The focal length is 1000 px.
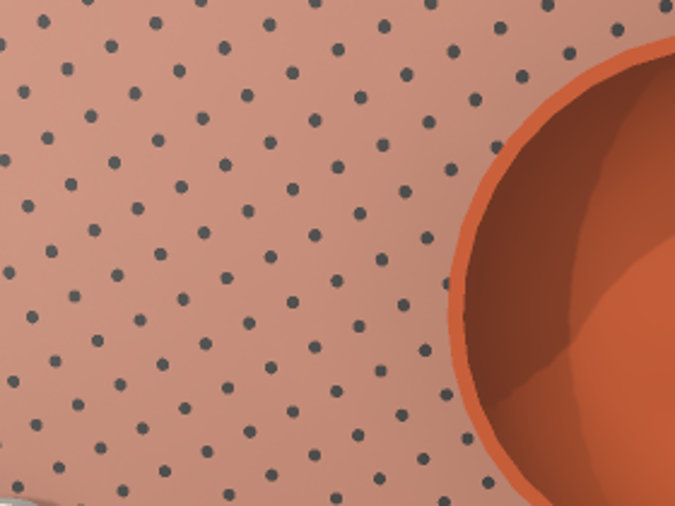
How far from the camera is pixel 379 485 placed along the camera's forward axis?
0.729ft

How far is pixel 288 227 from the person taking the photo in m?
0.225

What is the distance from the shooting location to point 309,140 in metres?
0.224

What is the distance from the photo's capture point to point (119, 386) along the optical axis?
9.15 inches

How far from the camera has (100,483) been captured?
0.234 metres

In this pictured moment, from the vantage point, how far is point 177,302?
230mm

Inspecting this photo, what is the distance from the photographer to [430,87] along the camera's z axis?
0.717ft

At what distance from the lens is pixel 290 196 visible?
0.225 m
